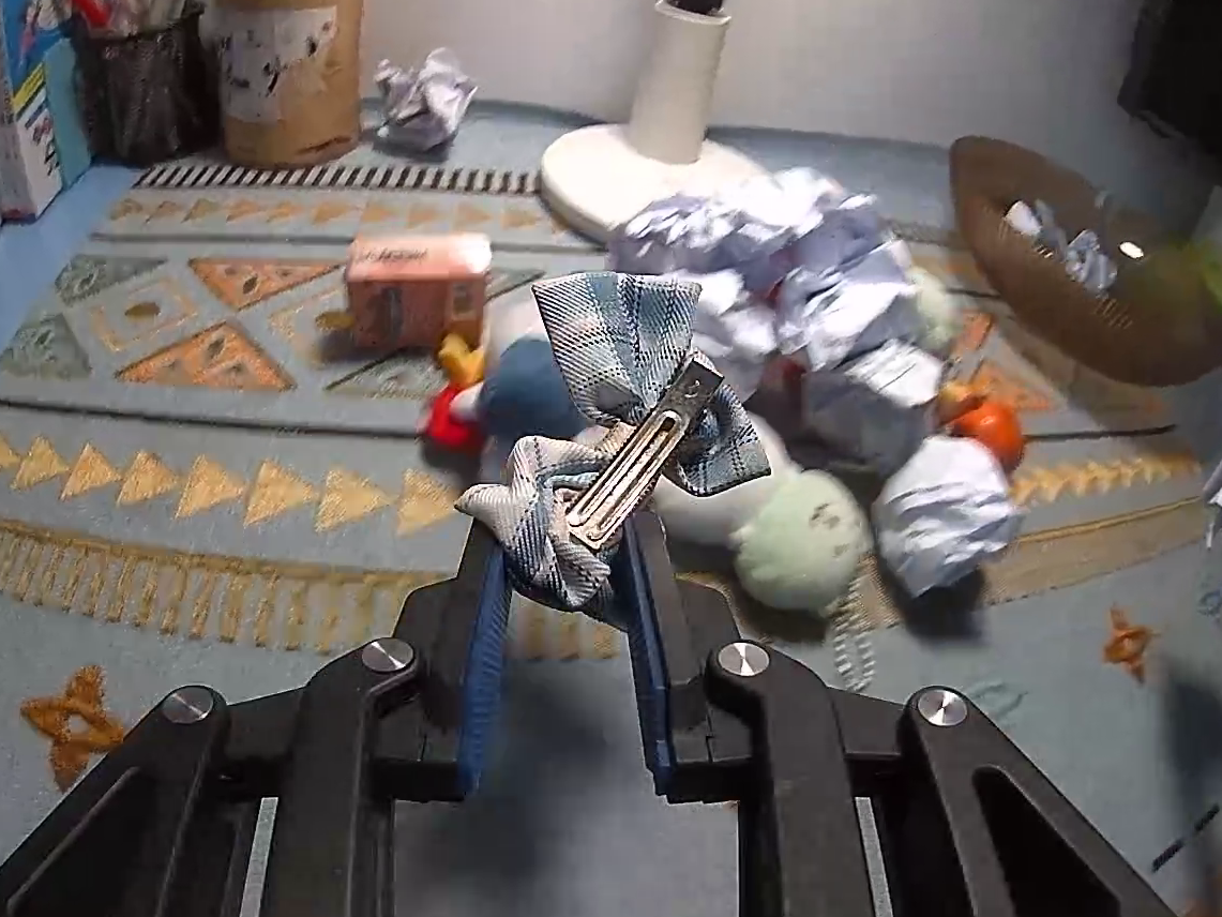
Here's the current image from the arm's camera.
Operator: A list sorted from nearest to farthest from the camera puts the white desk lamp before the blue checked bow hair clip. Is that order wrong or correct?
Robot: wrong
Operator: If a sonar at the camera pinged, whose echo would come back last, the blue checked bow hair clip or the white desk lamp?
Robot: the white desk lamp
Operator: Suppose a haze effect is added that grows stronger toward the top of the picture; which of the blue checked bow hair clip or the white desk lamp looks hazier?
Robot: the white desk lamp
